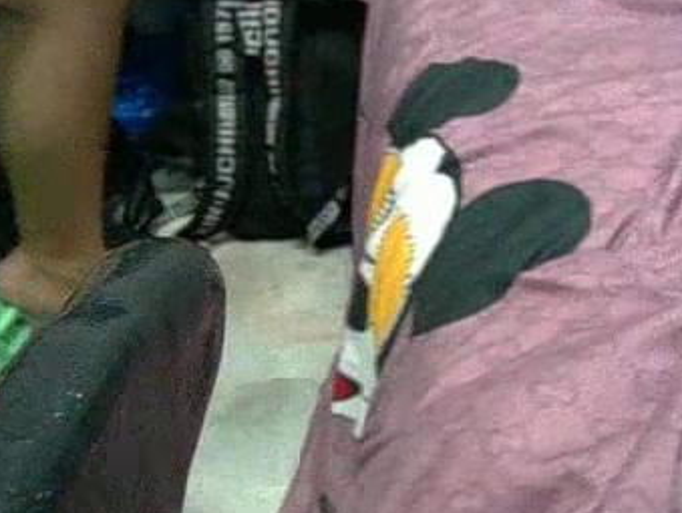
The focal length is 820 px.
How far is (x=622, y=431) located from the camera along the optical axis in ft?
0.788

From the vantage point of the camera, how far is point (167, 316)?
8.4cm

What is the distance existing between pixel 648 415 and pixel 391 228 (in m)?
0.246

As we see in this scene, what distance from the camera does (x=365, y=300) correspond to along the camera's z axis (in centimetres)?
49.5

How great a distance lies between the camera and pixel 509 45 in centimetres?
55.1

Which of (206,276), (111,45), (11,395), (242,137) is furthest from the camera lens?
(242,137)

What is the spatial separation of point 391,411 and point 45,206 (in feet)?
2.019

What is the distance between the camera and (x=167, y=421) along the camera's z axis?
0.276ft

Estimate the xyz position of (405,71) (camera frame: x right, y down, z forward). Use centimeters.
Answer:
(4.7, -13.5, 59.1)

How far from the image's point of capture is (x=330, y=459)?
0.544m

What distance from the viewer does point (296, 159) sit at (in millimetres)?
1113

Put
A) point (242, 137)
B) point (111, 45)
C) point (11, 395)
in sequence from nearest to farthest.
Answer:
1. point (11, 395)
2. point (111, 45)
3. point (242, 137)

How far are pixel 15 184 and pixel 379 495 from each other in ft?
2.203

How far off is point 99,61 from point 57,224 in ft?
0.604

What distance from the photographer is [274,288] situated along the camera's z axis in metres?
1.103

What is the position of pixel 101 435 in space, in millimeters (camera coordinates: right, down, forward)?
(-19, 14, 67)

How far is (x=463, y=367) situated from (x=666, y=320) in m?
0.082

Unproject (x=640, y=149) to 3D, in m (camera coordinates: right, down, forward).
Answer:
(0.150, -0.054, 0.395)

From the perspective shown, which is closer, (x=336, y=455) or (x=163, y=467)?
(x=163, y=467)

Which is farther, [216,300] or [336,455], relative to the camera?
[336,455]

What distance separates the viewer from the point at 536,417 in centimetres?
26.2

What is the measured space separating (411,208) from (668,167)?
5.59 inches

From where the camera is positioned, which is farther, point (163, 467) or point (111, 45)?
point (111, 45)
